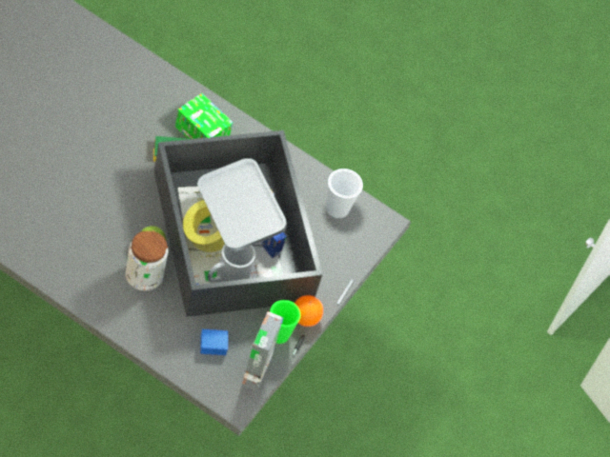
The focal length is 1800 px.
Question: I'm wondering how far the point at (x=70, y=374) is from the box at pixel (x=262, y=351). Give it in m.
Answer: 0.93

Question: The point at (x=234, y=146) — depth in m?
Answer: 4.22

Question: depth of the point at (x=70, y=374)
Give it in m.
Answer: 4.61

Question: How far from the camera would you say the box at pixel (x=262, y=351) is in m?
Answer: 3.84

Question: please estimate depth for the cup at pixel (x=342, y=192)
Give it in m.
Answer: 4.28

